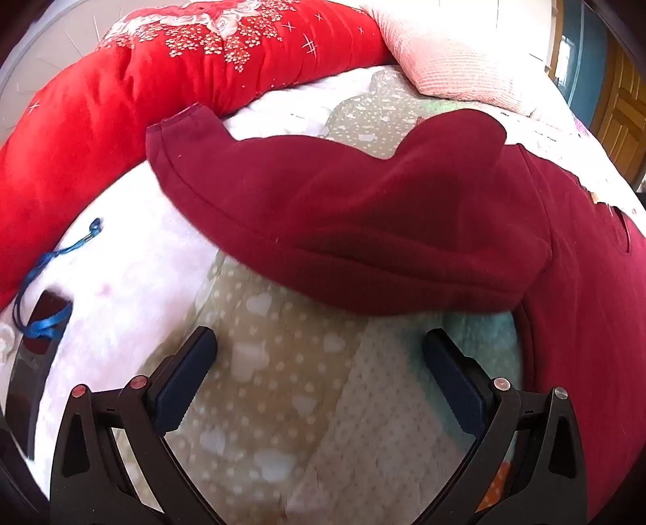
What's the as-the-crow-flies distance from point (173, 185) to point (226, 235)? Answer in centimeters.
7.1
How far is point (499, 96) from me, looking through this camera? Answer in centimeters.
21.0
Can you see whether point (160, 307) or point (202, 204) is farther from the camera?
point (202, 204)
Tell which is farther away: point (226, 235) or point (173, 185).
point (173, 185)
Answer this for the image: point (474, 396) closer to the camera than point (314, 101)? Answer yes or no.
yes
